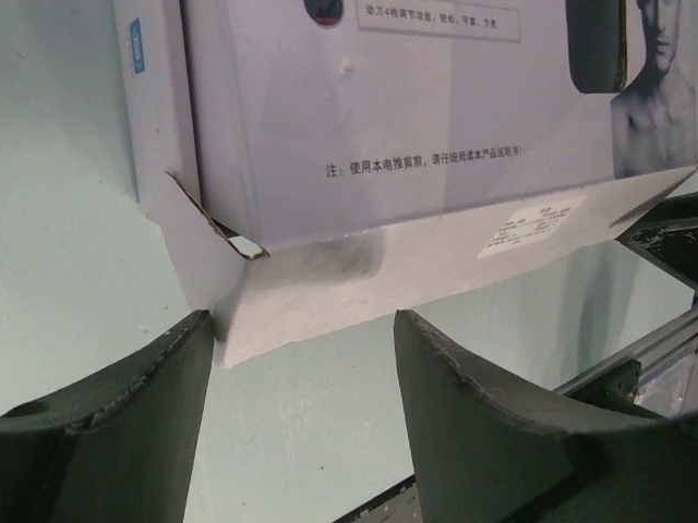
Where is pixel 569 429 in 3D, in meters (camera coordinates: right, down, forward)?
(0.023, 0.018, 0.051)

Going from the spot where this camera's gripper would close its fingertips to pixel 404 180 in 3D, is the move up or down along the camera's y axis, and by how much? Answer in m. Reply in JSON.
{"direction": "up", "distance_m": 0.044}

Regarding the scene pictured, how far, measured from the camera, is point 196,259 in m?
0.143

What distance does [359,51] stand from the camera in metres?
0.137

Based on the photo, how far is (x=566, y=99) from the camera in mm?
197

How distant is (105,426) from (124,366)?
3.3 centimetres

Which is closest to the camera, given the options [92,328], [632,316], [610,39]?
[92,328]

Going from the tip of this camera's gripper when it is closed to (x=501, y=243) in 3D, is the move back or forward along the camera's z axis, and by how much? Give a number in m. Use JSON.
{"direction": "forward", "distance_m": 0.051}

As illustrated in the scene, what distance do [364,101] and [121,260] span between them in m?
0.120

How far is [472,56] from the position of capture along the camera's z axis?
16.4cm

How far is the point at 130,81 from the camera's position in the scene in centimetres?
16.3

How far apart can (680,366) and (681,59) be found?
56.6 centimetres

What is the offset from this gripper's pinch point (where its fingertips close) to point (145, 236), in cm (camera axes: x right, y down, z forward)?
(-7.2, -3.0, 4.3)

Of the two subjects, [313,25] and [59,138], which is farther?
[59,138]

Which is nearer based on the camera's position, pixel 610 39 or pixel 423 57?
pixel 423 57

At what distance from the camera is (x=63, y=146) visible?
165 mm

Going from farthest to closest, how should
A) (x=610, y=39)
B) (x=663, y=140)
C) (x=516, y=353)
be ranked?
(x=516, y=353) > (x=663, y=140) > (x=610, y=39)

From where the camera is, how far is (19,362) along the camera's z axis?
0.563ft

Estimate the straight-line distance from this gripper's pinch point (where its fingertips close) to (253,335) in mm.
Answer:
18

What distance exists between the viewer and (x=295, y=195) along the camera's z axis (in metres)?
0.126

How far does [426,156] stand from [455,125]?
1.7 centimetres

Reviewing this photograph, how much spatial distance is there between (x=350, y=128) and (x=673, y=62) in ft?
0.674

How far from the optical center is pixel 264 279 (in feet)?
0.422

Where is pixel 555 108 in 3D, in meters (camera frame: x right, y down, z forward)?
(0.082, -0.061, 0.193)

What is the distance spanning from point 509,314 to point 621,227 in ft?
0.435

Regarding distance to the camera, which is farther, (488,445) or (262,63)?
(262,63)

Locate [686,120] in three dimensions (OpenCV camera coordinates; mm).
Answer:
(173, -73, 255)
